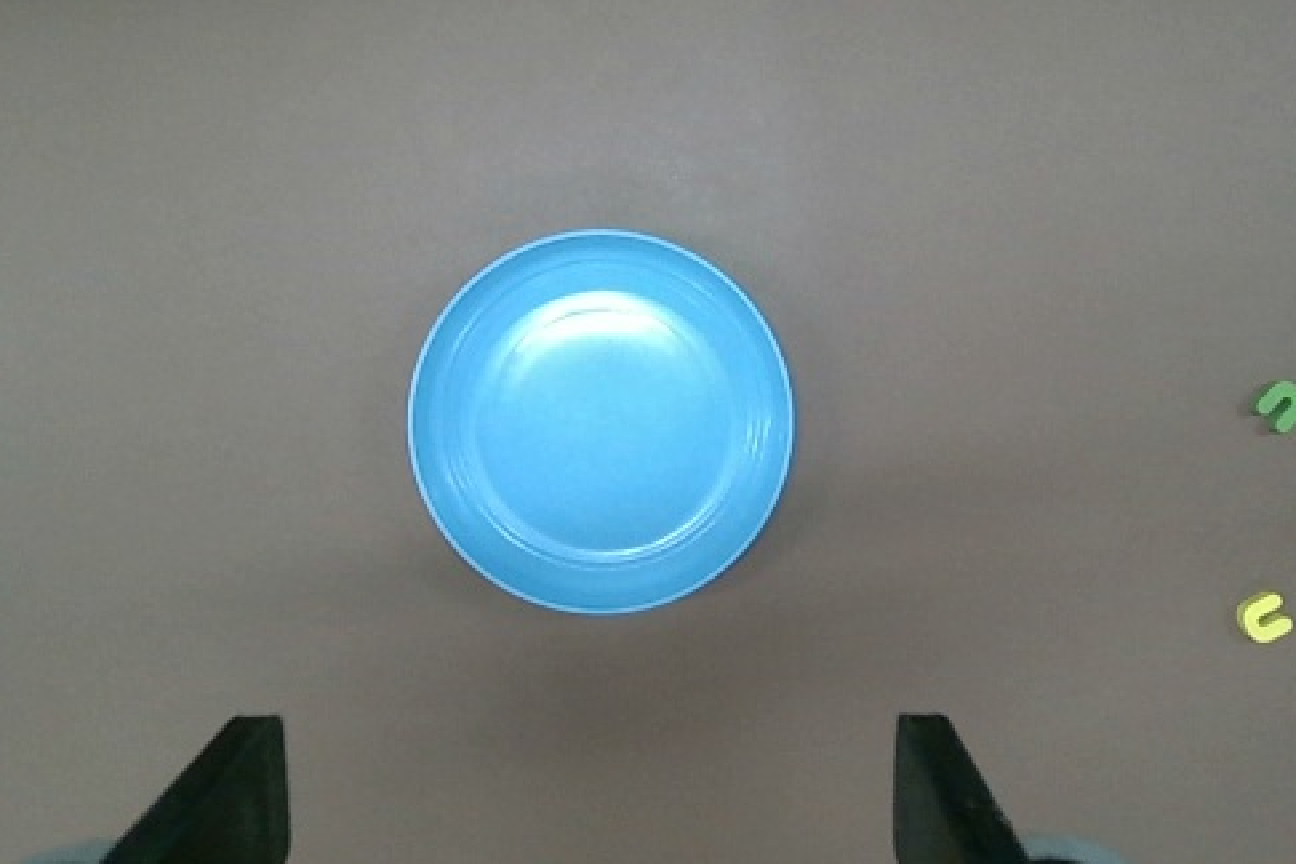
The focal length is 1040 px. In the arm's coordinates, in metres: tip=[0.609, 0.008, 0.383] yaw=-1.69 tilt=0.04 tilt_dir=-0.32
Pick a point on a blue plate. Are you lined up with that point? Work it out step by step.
Blue plate: at (604, 422)
Spot straight below the gripper: (635, 431)
Offset right in the picture ≈ -0.017 m
Offset up in the picture ≈ 0.005 m
Picture right, in the arm's axes = (cos(yaw), sin(yaw)) = (cos(-1.69), sin(-1.69)) = (-0.119, -0.993)
Picture up, in the arm's axes = (-sin(yaw), cos(yaw)) = (0.993, -0.119)
Move = offset right × picture right + offset up × picture up = -0.017 × (-0.119, -0.993) + 0.005 × (0.993, -0.119) = (0.007, 0.016) m
Goal = tip + move = (0.609, 0.008) + (0.007, 0.016) = (0.616, 0.024) m
Distance to move = √(0.007² + 0.016²) = 0.017 m
Lined up (within 0.02 m)? 0.017 < 0.02, so yes
